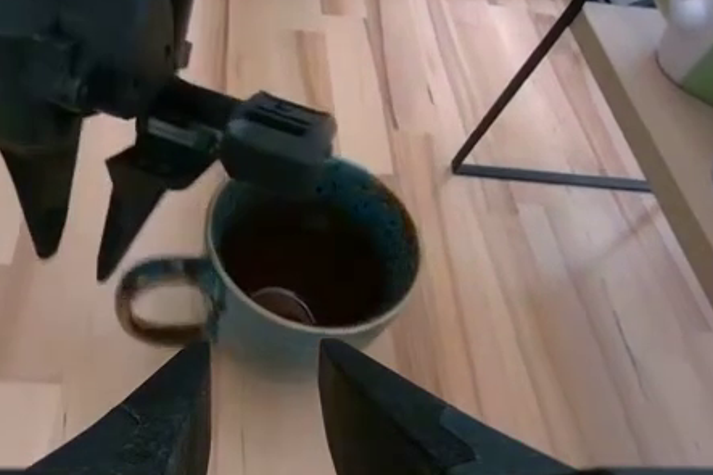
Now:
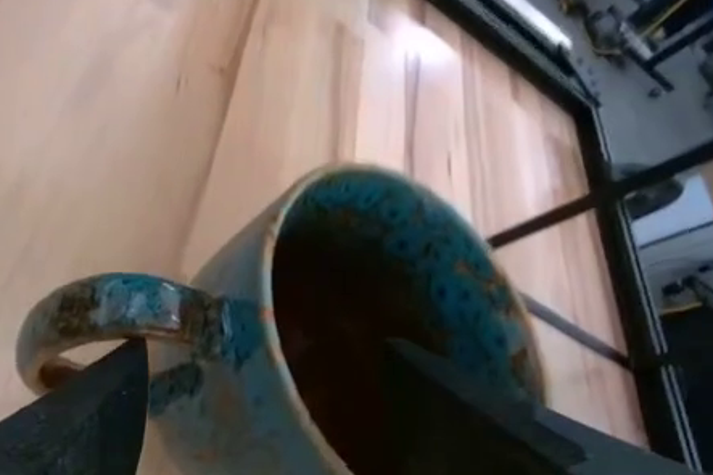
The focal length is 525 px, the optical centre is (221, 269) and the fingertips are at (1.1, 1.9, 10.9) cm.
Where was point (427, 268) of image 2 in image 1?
[340, 199]
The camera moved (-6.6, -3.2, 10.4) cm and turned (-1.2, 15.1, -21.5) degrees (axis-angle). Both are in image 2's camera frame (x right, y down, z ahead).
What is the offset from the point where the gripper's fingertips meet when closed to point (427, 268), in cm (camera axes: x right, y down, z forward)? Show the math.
Match in image 1: (340, 199)
Lens distortion: small
With the camera's turn undone = (340, 199) rotated by (1.2, -15.1, 21.5) degrees = (222, 212)
Parallax in x = 222 - 427 = -205 px
Pixels from centre = 222 - 221 = 1 px
Depth = (focal length · move right - pixels from centre · move ahead) / parallax = (525 · (-6.6) - 1 · 10.4) / (-205) = (-3465 - 10.4) / (-205) = -3475.4 / (-205) = 17.0 cm
Right of the camera = (x - centre x) · depth / focal length = (427 - 221) · 17.0 / 525 = 6.7 cm
Down from the camera = (y - centre y) · depth / focal length = (268 - 269) · 17.0 / 525 = 0.0 cm
From the fingertips = (right, down, depth) - fingertips = (6.7, 0.0, 17.0) - (1.1, 1.9, 10.9) = (5.6, -1.9, 6.1) cm
Between the fingers? no
